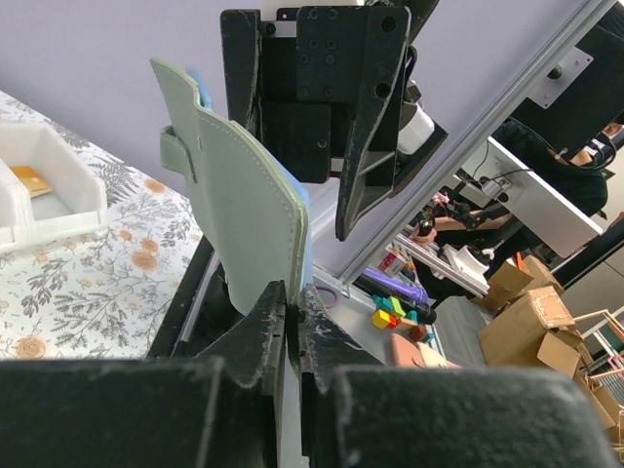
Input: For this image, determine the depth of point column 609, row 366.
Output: 356.2 centimetres
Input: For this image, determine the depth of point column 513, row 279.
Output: 372.6 centimetres
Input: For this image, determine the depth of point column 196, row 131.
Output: 17.7 centimetres
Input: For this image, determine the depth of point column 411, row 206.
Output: 86.4 centimetres
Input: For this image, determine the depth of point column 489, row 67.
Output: 74.2 centimetres
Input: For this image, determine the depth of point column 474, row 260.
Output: 147.2 centimetres
